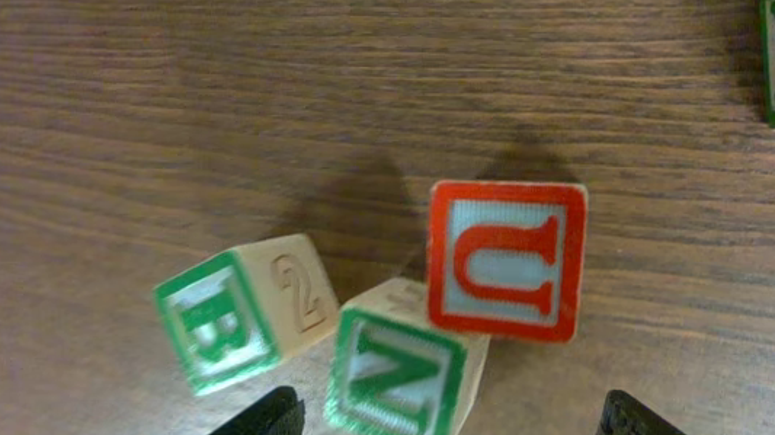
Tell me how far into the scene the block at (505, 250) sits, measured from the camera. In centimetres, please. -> 9.0 centimetres
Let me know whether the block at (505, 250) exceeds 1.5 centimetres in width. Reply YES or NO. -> YES
